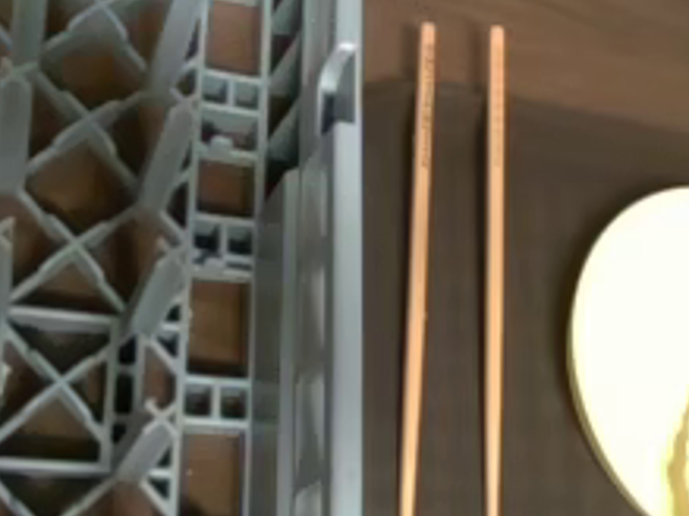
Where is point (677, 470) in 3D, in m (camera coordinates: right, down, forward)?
(0.152, 0.096, 0.453)

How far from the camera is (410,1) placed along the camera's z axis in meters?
0.508

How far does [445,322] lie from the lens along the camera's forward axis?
0.444 metres

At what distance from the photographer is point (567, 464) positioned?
438 mm

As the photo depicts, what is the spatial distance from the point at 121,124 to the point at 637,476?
267 millimetres

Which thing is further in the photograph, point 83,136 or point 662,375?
point 662,375

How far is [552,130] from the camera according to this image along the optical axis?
500 millimetres

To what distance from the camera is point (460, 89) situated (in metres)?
0.492

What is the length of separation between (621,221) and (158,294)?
0.222 m

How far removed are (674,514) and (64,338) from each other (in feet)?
0.888

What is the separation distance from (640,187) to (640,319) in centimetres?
7.3

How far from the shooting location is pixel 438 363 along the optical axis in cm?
43.6

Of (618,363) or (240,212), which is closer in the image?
(240,212)

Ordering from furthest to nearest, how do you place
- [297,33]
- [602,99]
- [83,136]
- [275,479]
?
[602,99] → [297,33] → [83,136] → [275,479]

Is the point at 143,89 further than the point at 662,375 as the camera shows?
No

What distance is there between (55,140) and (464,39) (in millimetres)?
209

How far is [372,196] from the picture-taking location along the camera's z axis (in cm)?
45.5

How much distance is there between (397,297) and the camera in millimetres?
440

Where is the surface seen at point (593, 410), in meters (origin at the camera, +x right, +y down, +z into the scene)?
(0.109, 0.067, 0.441)

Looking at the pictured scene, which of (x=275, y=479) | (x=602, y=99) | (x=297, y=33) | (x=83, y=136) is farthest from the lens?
(x=602, y=99)

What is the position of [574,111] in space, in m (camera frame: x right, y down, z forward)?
(0.115, -0.073, 0.510)

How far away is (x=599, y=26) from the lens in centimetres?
54.5

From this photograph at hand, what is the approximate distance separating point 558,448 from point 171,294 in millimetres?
182
